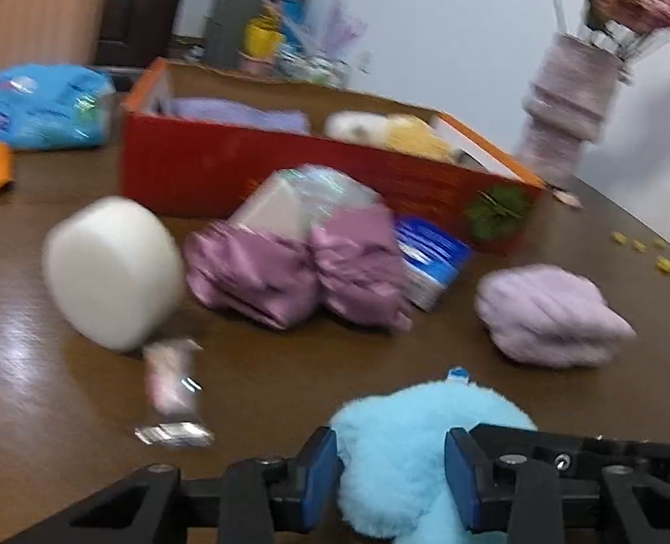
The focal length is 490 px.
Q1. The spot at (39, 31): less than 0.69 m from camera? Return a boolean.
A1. true

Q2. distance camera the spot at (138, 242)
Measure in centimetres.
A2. It's 18.6 cm away.

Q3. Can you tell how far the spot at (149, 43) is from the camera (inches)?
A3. Close to 157.2 in.

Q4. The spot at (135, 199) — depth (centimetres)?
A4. I'd estimate 30.8 cm.

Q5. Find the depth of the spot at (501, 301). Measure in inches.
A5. 10.6 in, roughly.

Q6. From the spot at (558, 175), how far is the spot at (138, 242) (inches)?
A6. I get 26.7 in.

